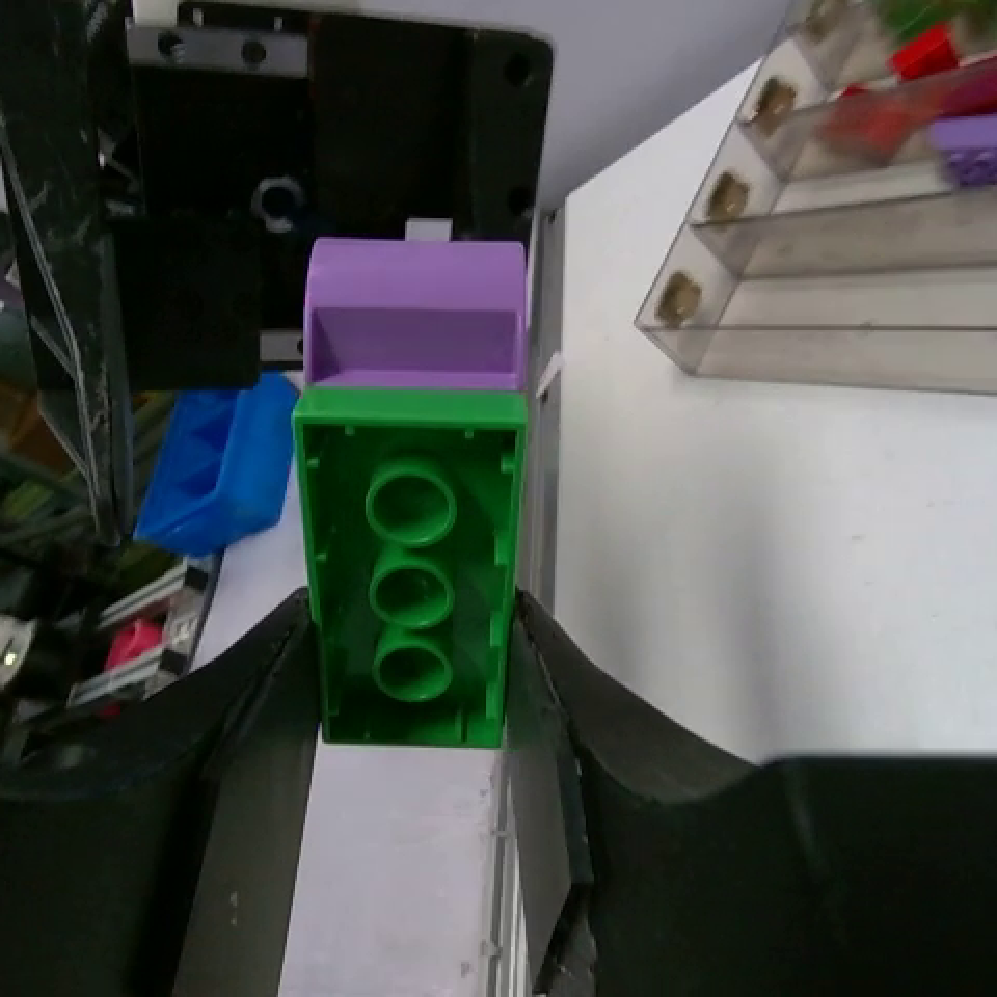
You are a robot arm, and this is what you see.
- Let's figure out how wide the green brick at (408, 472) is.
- approx. 1.3 inches
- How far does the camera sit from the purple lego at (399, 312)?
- approx. 4.7 inches
